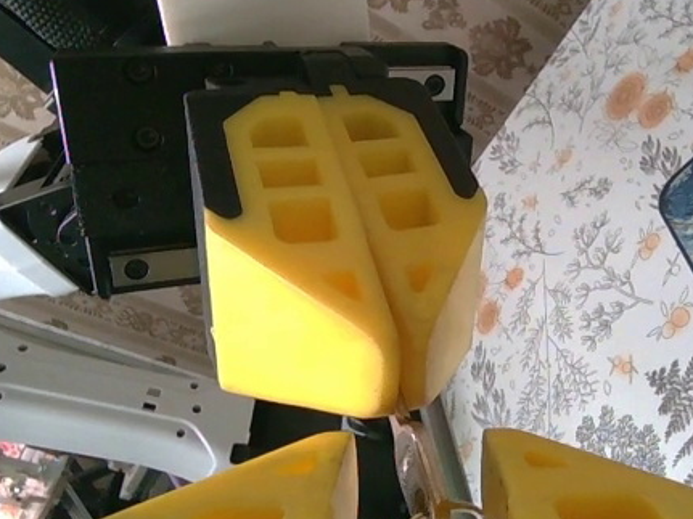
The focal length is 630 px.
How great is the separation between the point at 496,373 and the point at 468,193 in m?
0.376

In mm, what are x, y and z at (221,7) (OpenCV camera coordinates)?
(-28, -57, 142)

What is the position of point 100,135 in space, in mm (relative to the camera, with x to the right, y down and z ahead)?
(-53, -27, 141)

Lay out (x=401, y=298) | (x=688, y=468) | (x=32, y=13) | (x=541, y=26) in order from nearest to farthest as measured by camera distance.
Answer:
1. (x=401, y=298)
2. (x=32, y=13)
3. (x=688, y=468)
4. (x=541, y=26)

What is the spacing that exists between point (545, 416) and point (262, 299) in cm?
34.6

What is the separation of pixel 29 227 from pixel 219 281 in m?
0.193

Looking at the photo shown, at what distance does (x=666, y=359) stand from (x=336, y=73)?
0.920 feet

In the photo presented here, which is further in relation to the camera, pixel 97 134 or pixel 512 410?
pixel 512 410

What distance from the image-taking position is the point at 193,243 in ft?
0.549

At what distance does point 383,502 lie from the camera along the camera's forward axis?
478 mm

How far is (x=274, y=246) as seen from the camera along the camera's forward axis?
0.327 ft

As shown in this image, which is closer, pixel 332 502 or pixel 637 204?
pixel 332 502

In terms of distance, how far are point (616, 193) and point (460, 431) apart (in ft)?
0.693

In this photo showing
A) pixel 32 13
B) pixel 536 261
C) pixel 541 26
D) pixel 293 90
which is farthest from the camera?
pixel 541 26

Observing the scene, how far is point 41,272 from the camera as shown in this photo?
0.920ft

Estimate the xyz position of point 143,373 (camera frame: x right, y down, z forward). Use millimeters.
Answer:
(-135, 76, 442)

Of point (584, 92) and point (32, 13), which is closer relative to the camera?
point (32, 13)

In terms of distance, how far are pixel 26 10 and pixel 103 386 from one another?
287 millimetres

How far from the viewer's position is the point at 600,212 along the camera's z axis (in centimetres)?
42.5

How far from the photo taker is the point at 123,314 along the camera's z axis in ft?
2.501

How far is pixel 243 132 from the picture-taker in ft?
0.382

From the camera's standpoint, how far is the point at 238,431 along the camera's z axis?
0.439 m

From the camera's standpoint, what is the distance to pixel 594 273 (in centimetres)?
40.8
